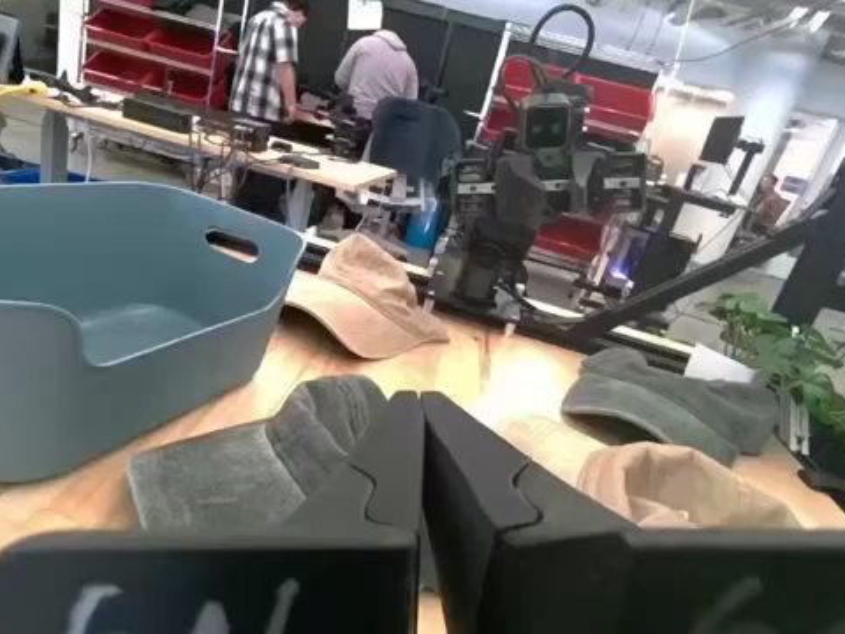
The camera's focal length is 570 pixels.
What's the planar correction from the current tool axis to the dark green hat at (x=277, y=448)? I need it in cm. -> 6.3 left, 12.1 down
